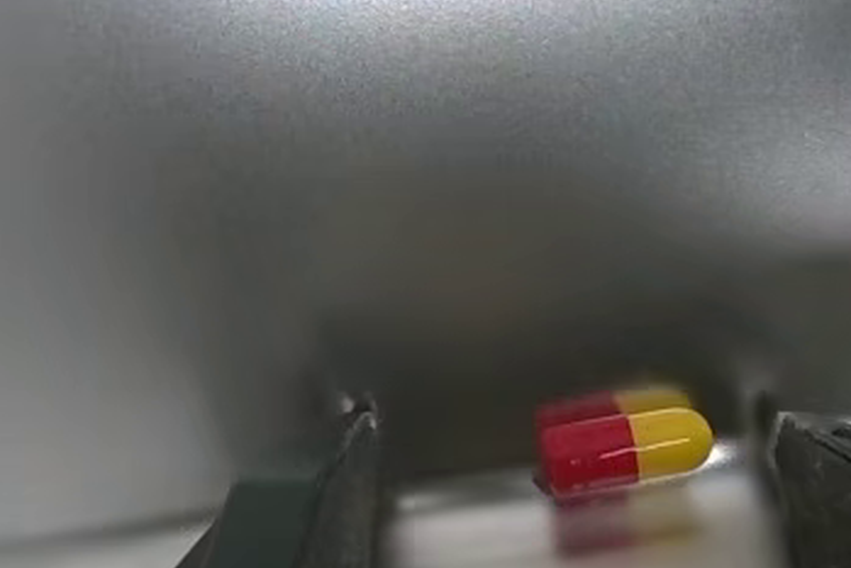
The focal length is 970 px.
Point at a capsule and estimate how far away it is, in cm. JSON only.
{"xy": [615, 449], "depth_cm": 10.3}
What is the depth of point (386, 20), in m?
0.094
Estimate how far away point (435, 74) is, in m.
0.096
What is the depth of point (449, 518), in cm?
10.7
